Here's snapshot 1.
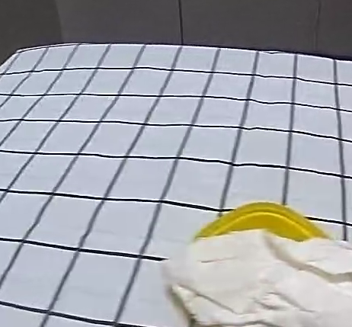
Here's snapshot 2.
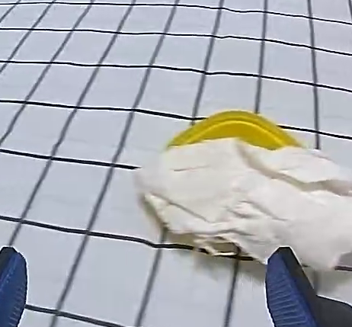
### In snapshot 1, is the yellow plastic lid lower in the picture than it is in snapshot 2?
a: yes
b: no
a

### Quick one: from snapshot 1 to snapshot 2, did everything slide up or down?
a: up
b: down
a

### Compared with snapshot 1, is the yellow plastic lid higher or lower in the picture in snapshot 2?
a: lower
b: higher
b

